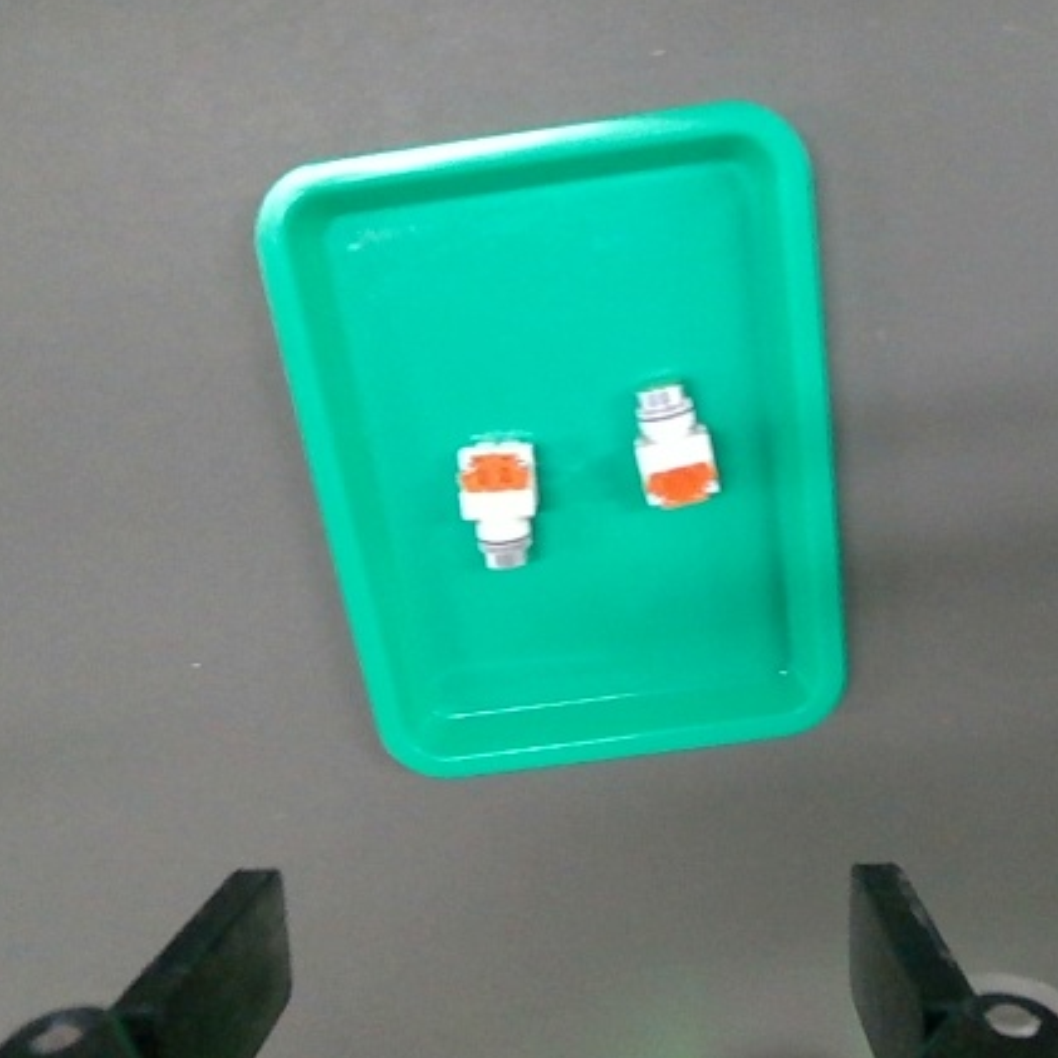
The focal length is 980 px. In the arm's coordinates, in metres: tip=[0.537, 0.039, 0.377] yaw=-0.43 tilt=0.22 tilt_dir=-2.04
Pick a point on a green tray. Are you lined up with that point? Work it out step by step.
Green tray: at (579, 302)
Going straight down, the gripper lands at: (618, 465)
Error right in the picture ≈ -0.017 m
Error up in the picture ≈ 0.086 m
Picture right, in the arm's axes = (cos(yaw), sin(yaw)) = (cos(-0.43), sin(-0.43)) = (0.909, -0.417)
Picture up, in the arm's axes = (-sin(yaw), cos(yaw)) = (0.417, 0.909)
Move = error right × picture right + error up × picture up = -0.017 × (0.909, -0.417) + 0.086 × (0.417, 0.909) = (0.020, 0.085) m
Target = tip + move = (0.537, 0.039) + (0.020, 0.085) = (0.557, 0.124) m
Distance to move = √(0.020² + 0.085²) = 0.087 m
Lined up (within 0.02 m)? 0.087 ≥ 0.02, so no
